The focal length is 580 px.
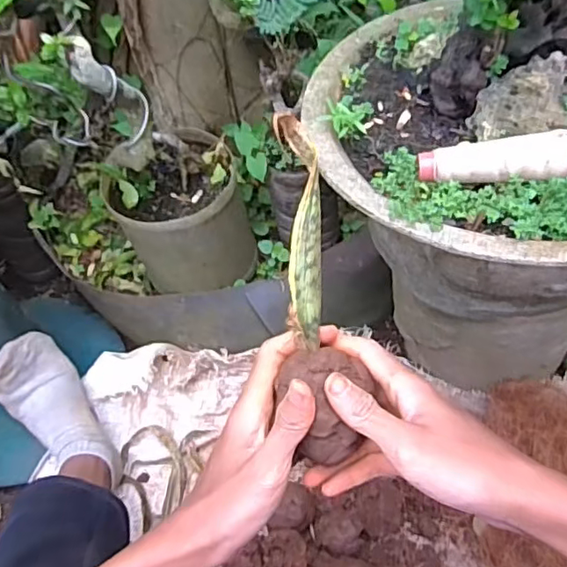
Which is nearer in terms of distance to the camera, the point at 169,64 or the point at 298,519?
the point at 298,519

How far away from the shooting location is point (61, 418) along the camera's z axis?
735 millimetres

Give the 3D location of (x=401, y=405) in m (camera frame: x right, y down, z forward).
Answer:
(0.067, 0.069, 0.318)

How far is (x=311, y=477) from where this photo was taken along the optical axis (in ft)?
1.151

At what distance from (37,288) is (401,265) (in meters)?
0.698

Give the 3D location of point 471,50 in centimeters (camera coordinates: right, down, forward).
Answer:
(14.8, -18.1, 44.2)

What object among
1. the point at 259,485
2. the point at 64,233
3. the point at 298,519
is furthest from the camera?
the point at 64,233

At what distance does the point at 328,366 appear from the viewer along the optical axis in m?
0.330

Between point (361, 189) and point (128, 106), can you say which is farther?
point (128, 106)

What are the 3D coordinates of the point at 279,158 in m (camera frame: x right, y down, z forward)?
(-0.002, -0.145, 0.683)

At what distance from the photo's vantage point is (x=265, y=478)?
0.991ft

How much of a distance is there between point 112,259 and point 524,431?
594 millimetres

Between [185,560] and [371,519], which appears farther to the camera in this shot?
[371,519]

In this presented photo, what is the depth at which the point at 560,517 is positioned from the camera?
0.871ft

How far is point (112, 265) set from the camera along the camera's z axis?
0.842m

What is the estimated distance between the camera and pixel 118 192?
70.1cm

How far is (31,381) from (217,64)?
1.537 feet

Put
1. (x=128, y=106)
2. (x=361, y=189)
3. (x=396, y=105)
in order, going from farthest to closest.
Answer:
(x=128, y=106), (x=396, y=105), (x=361, y=189)

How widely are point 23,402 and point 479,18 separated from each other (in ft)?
2.172

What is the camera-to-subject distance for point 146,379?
2.608 feet

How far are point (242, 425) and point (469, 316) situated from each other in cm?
29.1

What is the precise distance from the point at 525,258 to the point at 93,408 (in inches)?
24.05

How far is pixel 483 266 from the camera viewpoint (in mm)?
424
